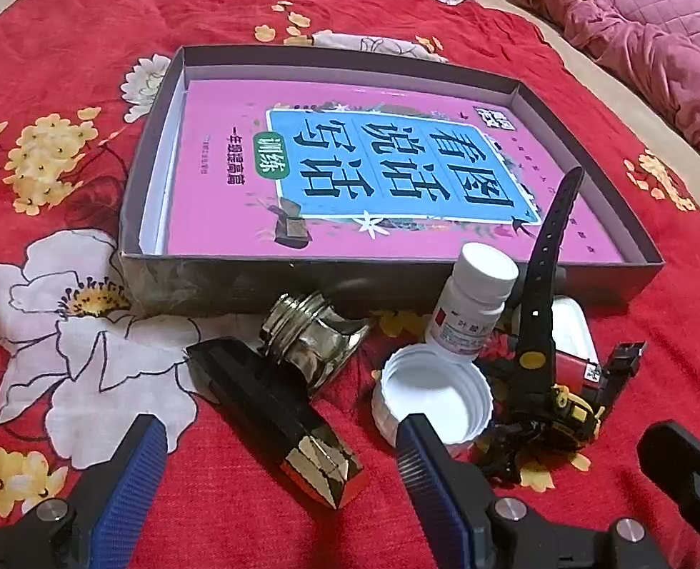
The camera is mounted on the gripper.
Operator: What's the camera depth reading for the white lid at [432, 393]?
Robot: Approximately 187 mm.
Operator: Which is the more faraway one, the surface at [566, 437] or the surface at [507, 564]?
Robot: The surface at [566, 437] is farther.
Operator: How do the black-and-gold faceted bar at [281, 426] and the pink book at [217, 165] compare, which is closer to the camera?
Robot: The black-and-gold faceted bar is the nearer one.
Operator: How long would a straight line from the pink book at [217, 165] to the white pill bottle at [474, 298] be?
Robot: 161 mm
Operator: How long would a straight line from the white lid at [432, 393] to the shiny metal fitting at [314, 337] be?
Robot: I'd say 63 mm.
Operator: Has the shallow grey box at [639, 244] got more than 500 mm of space between it and the camera? Return a boolean.
Robot: false
